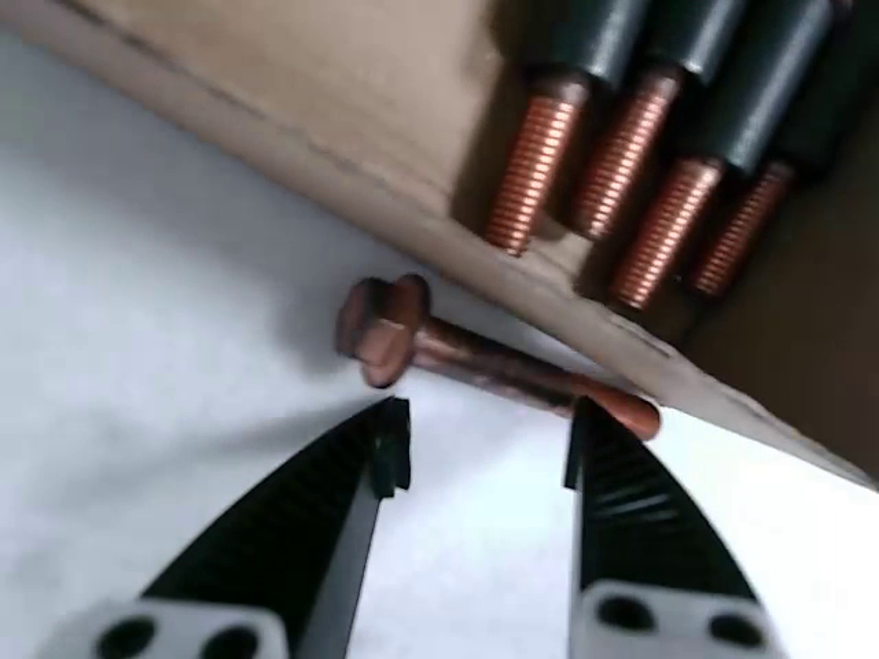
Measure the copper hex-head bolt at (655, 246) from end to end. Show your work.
Real size ≈ 3.5 cm
Opposite edges: (623, 304), (705, 159)
Size in the image = √((705 − 623)² + (304 − 159)²) = 167 px
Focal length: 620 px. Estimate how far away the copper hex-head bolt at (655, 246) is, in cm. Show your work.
Distance = focal length × real size / size in the image = 620 × 3.5 / 167 = 13.0 cm
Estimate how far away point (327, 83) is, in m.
0.113
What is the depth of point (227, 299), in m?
0.110
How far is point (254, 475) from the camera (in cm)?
11.5
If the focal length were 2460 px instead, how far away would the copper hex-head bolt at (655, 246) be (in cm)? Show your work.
Distance = focal length × real size / size in the image = 2460 × 3.5 / 167 = 51.6 cm
